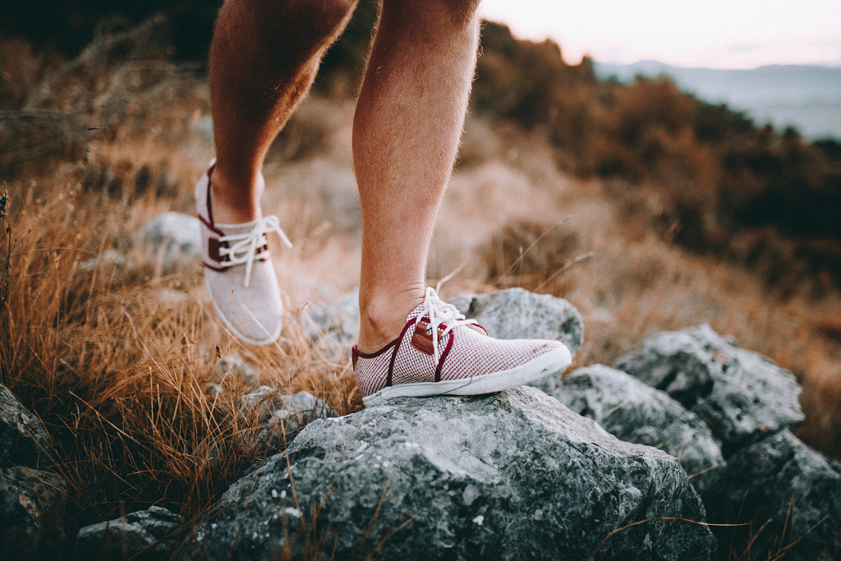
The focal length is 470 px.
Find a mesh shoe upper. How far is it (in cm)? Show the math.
Location: (451, 356)
Edge pixels: (355, 359), (568, 352)
Span in pixels = √((568 − 355)² + (359 − 352)²) = 213 px
Actual span ≈ 24.7 cm
Distance = focal length × actual span ÷ span in pixels = 470 × 24.7 ÷ 213 = 54.5 cm
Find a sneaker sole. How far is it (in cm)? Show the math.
Location: (480, 382)
Edge pixels: (362, 402), (571, 361)
Span in pixels = √((571 − 362)² + (402 − 361)²) = 213 px
Actual span ≈ 23.9 cm
Distance = focal length × actual span ÷ span in pixels = 470 × 23.9 ÷ 213 = 52.7 cm
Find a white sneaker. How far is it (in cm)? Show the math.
Location: (241, 271)
Edge pixels: (211, 162), (265, 343)
Span in pixels = √((265 − 211)² + (343 − 162)²) = 189 px
Actual span ≈ 28.4 cm
Distance = focal length × actual span ÷ span in pixels = 470 × 28.4 ÷ 189 = 70.6 cm
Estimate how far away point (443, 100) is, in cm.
54.1
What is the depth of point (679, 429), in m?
0.78
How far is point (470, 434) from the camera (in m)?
0.52
